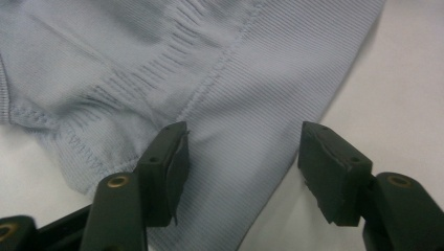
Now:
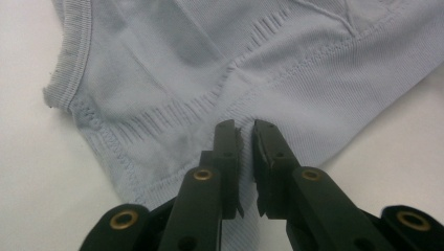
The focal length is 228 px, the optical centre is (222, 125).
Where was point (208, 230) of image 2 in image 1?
on the gripper
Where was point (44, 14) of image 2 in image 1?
out of view
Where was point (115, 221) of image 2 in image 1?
on the gripper
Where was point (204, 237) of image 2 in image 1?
on the gripper
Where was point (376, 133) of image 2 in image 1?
[360, 64]
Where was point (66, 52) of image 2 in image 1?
out of view
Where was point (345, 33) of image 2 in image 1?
out of view
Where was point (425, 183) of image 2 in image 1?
[431, 110]
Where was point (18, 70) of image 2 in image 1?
out of view
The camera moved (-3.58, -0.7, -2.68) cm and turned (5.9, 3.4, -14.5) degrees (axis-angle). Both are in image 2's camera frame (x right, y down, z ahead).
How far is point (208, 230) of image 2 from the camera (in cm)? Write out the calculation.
Same point in image 1: it moves with the camera, so can't triangulate
Depth by eye ≈ 5.2 cm
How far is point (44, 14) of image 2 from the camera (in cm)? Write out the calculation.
Same point in image 1: out of view, so can't triangulate
Depth by eye ≈ 18.2 cm
